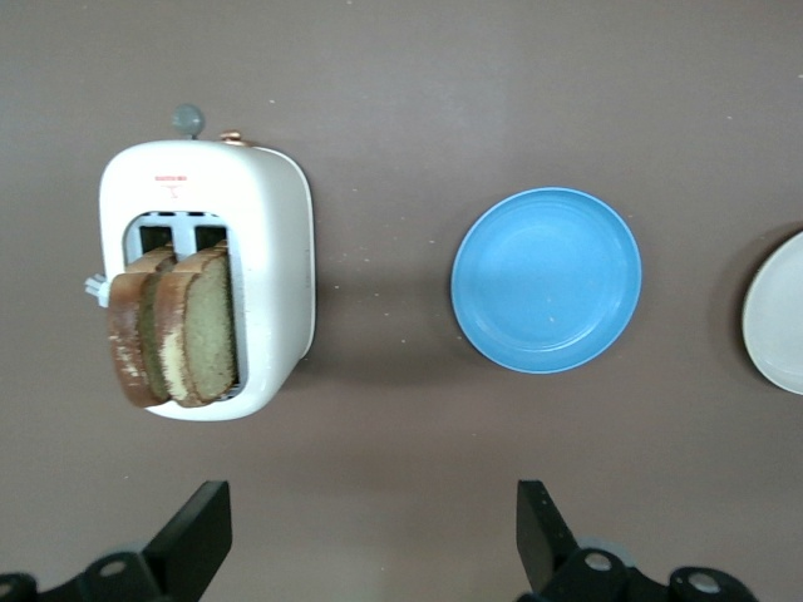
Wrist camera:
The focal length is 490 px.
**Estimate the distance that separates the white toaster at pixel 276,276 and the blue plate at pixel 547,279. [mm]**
My estimate is 294mm.

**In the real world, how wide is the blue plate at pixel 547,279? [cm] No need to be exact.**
My estimate is 20cm.

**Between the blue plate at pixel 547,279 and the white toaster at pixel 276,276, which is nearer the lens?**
Closer: the white toaster

